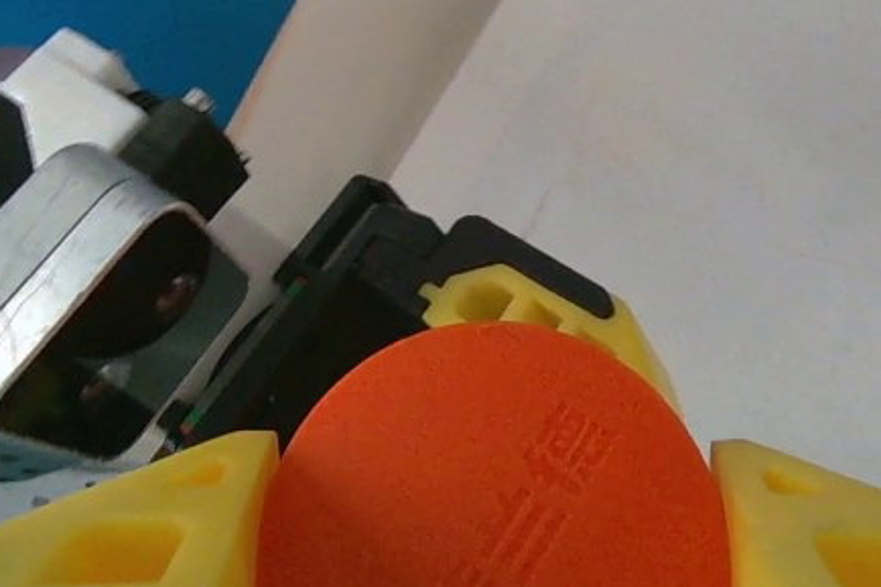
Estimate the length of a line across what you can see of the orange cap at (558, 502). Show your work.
True size ≈ 4.3 cm
Endpoints: (266, 502), (721, 502)
Size in the image = 721 - 266 = 455 px
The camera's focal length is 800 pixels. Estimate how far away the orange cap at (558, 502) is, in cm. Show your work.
Depth = focal length × true size / size in the image = 800 × 4.3 / 455 = 7.6 cm
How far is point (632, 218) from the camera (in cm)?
46.4
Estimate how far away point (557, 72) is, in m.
0.57
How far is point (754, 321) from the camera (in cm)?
37.8
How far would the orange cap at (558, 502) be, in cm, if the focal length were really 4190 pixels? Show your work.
Depth = focal length × true size / size in the image = 4190 × 4.3 / 455 = 39.6 cm
